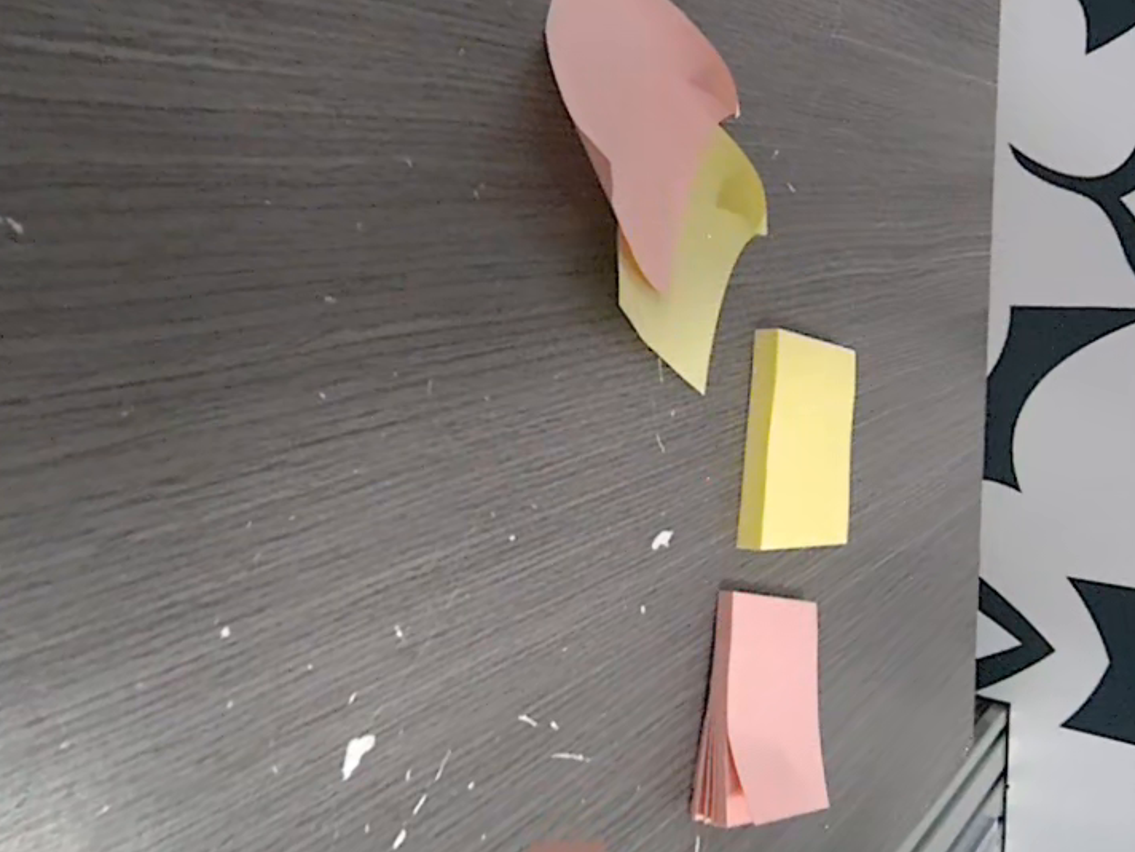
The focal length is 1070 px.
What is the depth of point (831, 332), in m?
0.46
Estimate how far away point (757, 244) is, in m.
0.39
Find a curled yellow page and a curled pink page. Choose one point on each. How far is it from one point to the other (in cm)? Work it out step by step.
Curled yellow page: pixel (671, 313), depth ≈ 34.1 cm
Curled pink page: pixel (640, 74), depth ≈ 30.2 cm
Difference in the image plane ≈ 6.1 cm
Depth difference = 34.1 - 30.2 = 3.9 cm
Total distance = √(difference in the image plane² + depth difference²) = √(6.1² + 3.9²) = 7.2 cm
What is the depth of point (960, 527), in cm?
63.9
